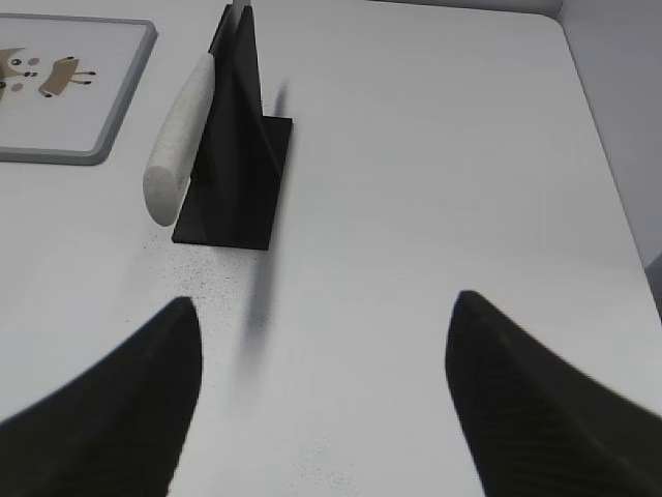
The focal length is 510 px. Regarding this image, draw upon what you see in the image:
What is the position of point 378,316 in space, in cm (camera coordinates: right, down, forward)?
(3.4, 6.5, 38.1)

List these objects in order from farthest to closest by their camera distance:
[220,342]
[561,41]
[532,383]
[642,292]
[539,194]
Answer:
[561,41] → [539,194] → [642,292] → [220,342] → [532,383]

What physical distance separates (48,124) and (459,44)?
44.3cm

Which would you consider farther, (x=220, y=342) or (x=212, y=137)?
(x=220, y=342)

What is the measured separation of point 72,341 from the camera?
0.361 metres

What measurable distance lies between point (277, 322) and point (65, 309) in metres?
0.156

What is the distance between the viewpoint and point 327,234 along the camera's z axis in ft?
1.390

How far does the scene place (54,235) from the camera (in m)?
0.414

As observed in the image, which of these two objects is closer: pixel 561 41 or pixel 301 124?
pixel 301 124

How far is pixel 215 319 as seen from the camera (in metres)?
0.375

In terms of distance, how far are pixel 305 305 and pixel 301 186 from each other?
0.119 metres

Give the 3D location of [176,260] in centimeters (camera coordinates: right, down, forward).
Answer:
(-12.4, 2.5, 40.4)

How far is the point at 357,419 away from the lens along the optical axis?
336 millimetres

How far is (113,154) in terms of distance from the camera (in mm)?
470

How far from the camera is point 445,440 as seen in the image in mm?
331

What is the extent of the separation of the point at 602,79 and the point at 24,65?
23.35 inches

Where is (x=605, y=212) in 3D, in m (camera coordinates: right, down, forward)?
(0.238, -0.015, 0.447)

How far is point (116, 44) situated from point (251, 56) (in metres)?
0.231

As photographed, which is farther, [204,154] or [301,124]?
[301,124]

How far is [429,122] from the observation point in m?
0.509

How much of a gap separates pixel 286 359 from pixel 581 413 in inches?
11.88

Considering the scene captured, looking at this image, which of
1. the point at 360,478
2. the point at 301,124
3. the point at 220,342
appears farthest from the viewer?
the point at 301,124

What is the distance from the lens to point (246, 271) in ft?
1.313
